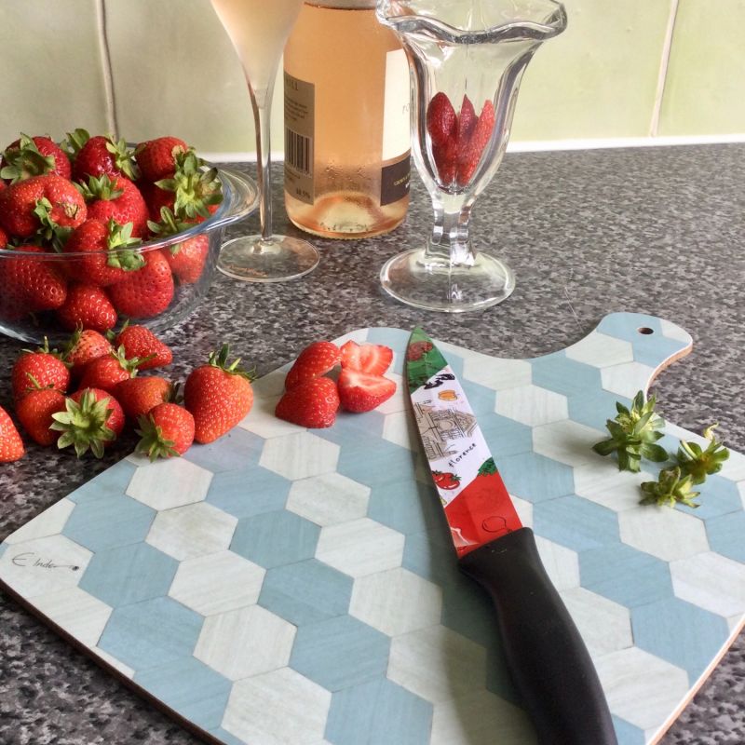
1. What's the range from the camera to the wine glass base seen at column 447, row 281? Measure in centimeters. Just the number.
83.3
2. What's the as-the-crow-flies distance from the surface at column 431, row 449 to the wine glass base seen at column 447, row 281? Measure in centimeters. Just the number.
18.6
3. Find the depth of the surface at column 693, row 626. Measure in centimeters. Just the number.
59.0
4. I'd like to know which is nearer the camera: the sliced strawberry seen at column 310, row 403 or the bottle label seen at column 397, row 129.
sliced strawberry
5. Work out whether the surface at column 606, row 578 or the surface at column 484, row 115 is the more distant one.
surface at column 484, row 115
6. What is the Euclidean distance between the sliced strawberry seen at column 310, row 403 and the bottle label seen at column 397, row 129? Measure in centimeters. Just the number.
23.4
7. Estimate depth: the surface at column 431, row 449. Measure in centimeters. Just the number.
67.3
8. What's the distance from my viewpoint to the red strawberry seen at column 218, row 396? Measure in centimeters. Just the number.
68.1
